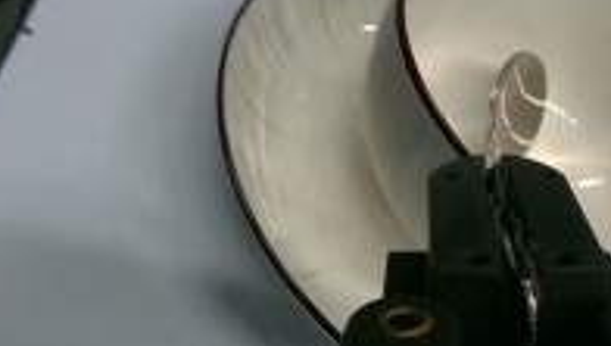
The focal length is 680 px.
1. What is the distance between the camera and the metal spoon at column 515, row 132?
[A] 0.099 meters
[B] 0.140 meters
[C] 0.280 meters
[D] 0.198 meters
D
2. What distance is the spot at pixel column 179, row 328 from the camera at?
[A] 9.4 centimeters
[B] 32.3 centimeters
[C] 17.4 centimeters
C
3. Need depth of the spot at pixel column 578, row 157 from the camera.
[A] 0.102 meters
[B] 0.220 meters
B
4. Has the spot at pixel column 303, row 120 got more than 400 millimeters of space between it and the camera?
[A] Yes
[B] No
B
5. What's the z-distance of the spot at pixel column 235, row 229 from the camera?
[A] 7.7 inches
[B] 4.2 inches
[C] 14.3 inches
A
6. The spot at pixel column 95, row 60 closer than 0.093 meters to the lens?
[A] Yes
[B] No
B
